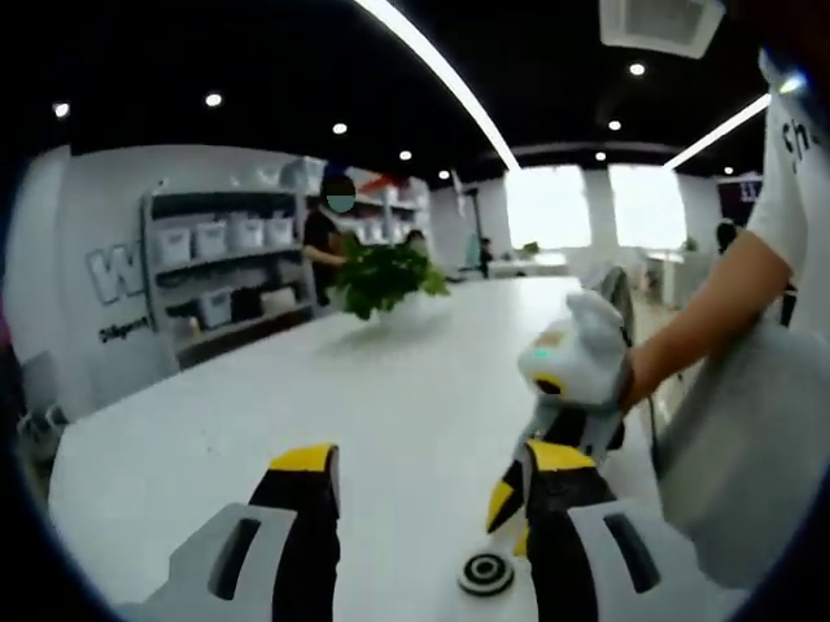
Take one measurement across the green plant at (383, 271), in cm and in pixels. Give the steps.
Actual size ≈ 28.2 cm
Edges: (337, 286), (428, 257)
Apparent size = √((428 − 337)² + (286 − 257)²) = 96 px
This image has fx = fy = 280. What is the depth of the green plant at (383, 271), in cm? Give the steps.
Distance from the camera = focal length × actual size ÷ apparent size = 280 × 28.2 ÷ 96 = 82.2 cm
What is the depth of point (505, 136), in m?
3.681
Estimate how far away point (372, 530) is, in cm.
20.2
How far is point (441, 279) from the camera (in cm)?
87.0
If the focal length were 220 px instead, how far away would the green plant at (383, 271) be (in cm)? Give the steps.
Distance from the camera = focal length × actual size ÷ apparent size = 220 × 28.2 ÷ 96 = 64.6 cm
